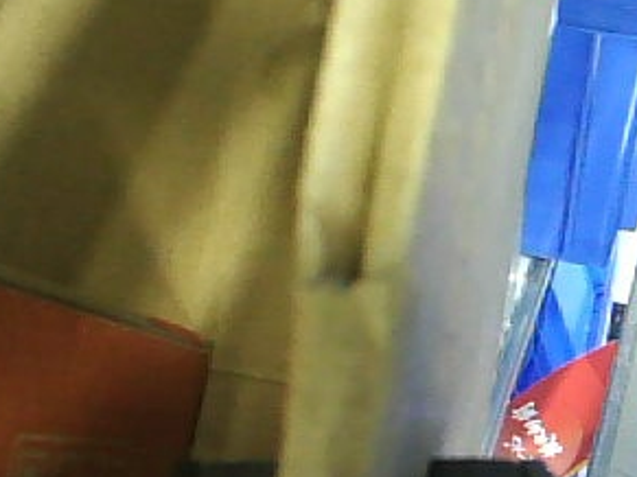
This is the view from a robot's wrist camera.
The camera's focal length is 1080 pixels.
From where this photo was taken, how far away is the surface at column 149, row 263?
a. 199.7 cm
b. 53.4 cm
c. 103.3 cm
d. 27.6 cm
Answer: d
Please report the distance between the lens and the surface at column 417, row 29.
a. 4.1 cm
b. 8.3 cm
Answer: b
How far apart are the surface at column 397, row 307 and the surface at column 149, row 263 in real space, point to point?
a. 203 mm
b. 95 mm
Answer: a
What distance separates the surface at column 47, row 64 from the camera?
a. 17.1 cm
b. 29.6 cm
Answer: b
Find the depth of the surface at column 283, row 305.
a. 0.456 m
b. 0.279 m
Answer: b
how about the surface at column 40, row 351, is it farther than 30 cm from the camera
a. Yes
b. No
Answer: b
